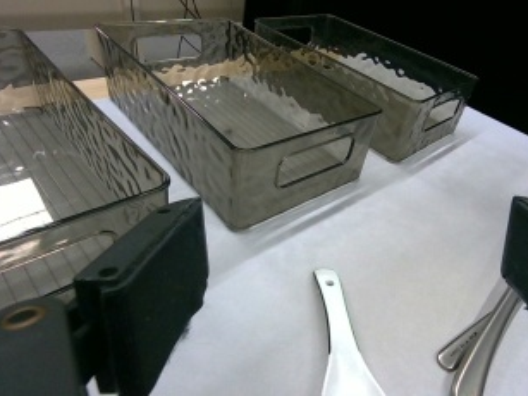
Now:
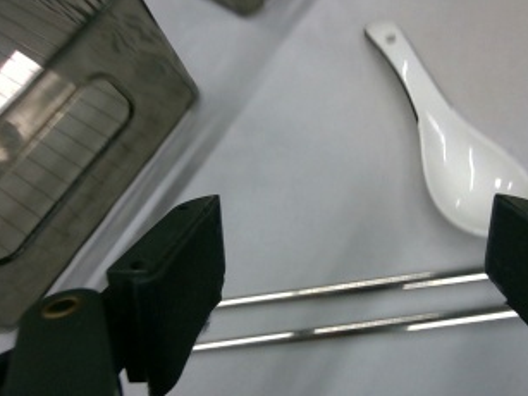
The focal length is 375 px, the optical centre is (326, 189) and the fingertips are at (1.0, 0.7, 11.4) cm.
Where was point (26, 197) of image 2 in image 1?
out of view
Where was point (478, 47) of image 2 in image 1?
[394, 312]
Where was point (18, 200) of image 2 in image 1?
out of view
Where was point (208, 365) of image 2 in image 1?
out of view
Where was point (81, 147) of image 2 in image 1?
[69, 269]
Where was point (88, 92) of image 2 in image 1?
[91, 240]
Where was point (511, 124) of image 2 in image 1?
[404, 384]
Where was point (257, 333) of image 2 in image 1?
out of view
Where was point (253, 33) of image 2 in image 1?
[234, 244]
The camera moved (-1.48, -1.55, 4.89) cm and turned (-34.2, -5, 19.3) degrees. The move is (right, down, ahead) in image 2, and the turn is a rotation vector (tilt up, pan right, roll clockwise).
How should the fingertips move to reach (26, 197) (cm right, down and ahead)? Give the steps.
Match in image 1: out of view, so can't triangulate
Depth by eye: about 13.9 cm
Right of the camera: about -11.3 cm
Down from the camera: about 0.3 cm
Offset = (right, down, depth) - fingertips = (-11.3, 0.3, 13.9) - (1.0, 0.7, 11.4) = (-12.3, -0.4, 2.5) cm
Is that point where the fingertips would close? no
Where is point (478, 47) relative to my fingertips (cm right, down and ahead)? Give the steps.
Match in image 1: (394, 312)
Lens distortion: small
Without the rotation = (394, 312) rotated by (34.2, 5, -19.3) degrees = (428, 49)
Parallax in x = 428 - 478 = -50 px
Pixels from centre = 428 - 326 = 102 px
Depth = (focal length * move right - pixels from centre * move ahead) / parallax = (375 * (-1.48) - 102 * 4.89) / (-50) = (-555 - 498.78) / (-50) = -1053.78 / (-50) = 21.1 cm
Right of the camera: about 8.6 cm
Down from the camera: about -8.1 cm
Offset = (right, down, depth) - fingertips = (8.6, -8.1, 21.1) - (1.0, 0.7, 11.4) = (7.6, -8.8, 9.7) cm
Is that point where the fingertips would close? no
